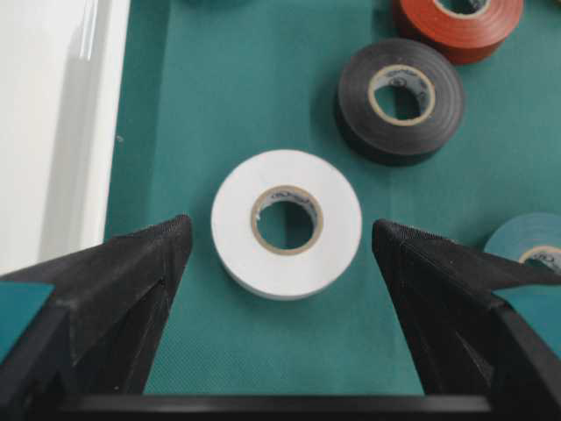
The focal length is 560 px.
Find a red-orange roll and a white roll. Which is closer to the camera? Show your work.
Red-orange roll: at (466, 39), depth ≈ 31.5 cm
White roll: at (275, 175), depth ≈ 28.4 cm
Comparison: 28.4 < 31.5
Closer to the camera: white roll
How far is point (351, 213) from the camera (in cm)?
28.0
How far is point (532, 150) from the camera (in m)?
0.32
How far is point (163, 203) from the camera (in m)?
0.29
